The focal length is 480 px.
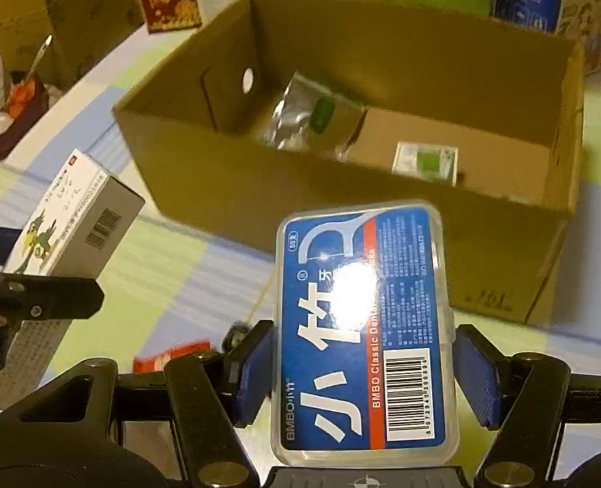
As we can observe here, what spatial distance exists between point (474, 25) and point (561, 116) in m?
0.116

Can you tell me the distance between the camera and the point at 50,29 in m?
1.100

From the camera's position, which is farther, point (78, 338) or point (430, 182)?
point (78, 338)

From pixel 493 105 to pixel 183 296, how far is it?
346mm

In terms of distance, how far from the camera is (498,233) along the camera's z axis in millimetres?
280

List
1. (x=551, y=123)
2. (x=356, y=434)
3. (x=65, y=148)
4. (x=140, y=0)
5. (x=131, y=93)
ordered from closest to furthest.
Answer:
(x=356, y=434) < (x=131, y=93) < (x=551, y=123) < (x=65, y=148) < (x=140, y=0)

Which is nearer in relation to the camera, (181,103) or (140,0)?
(181,103)

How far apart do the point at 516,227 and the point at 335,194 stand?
0.117m

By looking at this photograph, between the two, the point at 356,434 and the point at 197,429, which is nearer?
the point at 197,429

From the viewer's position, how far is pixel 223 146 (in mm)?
330

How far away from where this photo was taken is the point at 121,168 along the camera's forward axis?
51.9 cm

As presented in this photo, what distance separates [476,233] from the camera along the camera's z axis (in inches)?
11.36

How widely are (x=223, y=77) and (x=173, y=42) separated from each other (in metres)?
0.270

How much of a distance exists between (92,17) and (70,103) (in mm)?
813

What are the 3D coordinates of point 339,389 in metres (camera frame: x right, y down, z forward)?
(0.009, 0.036, 0.115)

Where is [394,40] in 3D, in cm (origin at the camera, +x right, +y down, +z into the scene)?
(8.8, -20.0, 44.3)

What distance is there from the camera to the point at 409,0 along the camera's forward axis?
0.504 metres

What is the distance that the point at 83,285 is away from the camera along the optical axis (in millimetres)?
192

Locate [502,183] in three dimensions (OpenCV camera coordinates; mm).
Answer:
(191, -57, 433)

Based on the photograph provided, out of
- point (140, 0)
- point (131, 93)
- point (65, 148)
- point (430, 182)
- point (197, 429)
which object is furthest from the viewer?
point (140, 0)

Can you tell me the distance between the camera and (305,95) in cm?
48.2

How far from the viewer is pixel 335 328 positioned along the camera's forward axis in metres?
0.123

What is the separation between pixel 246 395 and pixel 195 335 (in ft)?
0.980
